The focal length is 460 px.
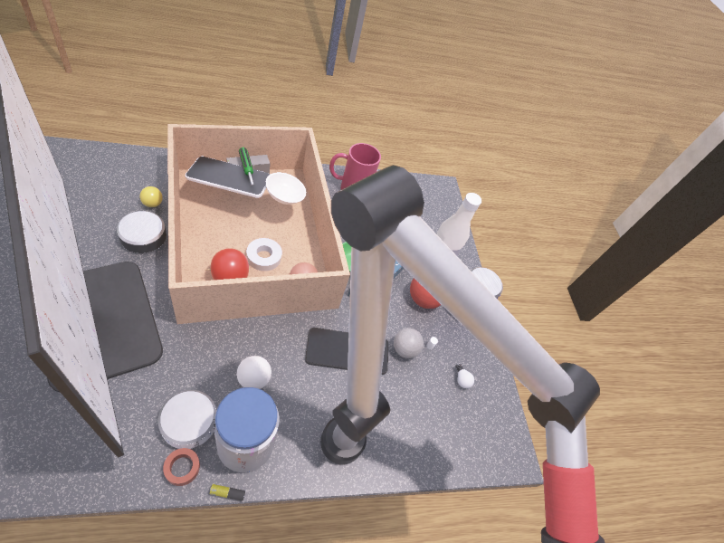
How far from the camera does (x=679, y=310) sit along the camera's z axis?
2108mm

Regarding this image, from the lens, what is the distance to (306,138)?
1.04 m

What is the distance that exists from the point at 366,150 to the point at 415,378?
527 mm

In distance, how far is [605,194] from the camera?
2.50 metres

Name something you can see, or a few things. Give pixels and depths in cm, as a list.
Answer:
- screwdriver (246, 163): 94.5 cm
- ball (253, 372): 74.7 cm
- phone (227, 176): 93.5 cm
- battery (227, 492): 67.7 cm

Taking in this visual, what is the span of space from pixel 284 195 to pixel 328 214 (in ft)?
0.39

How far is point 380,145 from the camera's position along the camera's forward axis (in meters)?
2.33

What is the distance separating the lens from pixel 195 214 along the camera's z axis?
96.7cm

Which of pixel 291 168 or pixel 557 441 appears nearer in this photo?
pixel 557 441

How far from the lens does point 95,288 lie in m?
0.82

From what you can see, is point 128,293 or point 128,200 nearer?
point 128,293

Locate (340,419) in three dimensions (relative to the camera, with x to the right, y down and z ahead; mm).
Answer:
(-29, 203, 629)

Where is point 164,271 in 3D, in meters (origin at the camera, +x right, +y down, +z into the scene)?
(-0.379, 0.001, 0.878)

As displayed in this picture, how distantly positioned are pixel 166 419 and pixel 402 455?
384mm

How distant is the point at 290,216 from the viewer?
1.02 m

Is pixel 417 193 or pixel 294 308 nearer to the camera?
pixel 417 193

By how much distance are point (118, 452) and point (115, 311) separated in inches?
11.30

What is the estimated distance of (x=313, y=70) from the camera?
8.484ft
